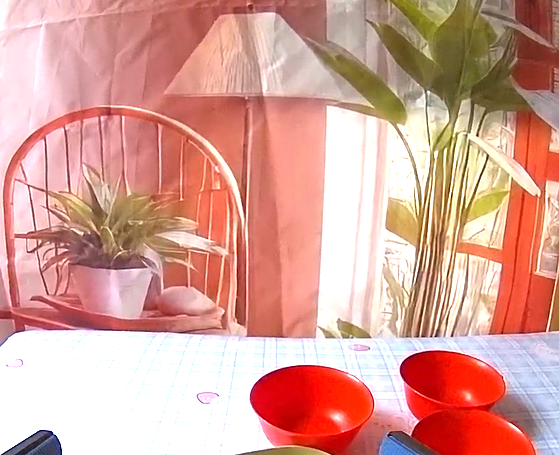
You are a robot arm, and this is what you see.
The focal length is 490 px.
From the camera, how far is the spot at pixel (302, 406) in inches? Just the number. 19.3
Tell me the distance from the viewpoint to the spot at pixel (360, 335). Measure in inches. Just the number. 30.6
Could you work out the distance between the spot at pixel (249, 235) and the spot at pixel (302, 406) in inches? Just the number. 12.3
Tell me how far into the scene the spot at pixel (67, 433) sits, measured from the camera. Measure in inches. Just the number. 17.2
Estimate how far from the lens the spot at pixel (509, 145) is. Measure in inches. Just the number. 26.6
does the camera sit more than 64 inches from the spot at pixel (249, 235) No
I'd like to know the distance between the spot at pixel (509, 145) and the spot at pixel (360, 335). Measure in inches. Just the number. 15.1
